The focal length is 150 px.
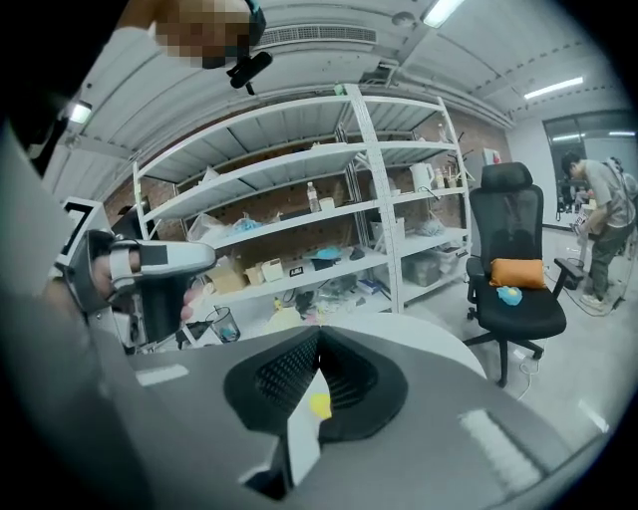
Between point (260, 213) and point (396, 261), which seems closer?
point (396, 261)

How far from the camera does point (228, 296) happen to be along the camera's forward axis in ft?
3.34

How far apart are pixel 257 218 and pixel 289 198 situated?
40.2 centimetres

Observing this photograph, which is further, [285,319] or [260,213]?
[260,213]

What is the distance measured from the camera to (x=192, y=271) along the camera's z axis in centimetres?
11.6

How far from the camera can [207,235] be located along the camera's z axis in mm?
1040

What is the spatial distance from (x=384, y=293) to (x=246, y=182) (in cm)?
154.1

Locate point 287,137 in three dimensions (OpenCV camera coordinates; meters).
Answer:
(-0.319, -1.127, 1.240)

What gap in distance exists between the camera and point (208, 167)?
1.02 meters

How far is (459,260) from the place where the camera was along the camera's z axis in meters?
1.10

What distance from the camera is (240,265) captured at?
44.11 inches

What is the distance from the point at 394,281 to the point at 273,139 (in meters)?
1.67

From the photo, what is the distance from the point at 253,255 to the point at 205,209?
29.41 inches

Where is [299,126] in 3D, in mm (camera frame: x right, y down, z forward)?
(-182, -1119, 1083)

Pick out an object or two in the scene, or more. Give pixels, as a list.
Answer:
- black office chair [506, 221]
- person [597, 219]

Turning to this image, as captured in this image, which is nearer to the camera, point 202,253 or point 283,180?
point 202,253

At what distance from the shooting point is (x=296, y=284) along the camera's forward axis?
3.426 ft

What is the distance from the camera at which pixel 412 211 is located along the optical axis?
1.64 m
